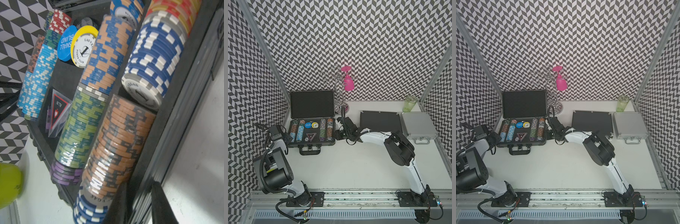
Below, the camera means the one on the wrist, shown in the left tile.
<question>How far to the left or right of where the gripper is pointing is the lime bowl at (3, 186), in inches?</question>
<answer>left: 12.0 in</answer>
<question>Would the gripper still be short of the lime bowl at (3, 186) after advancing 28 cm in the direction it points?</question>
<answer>no</answer>
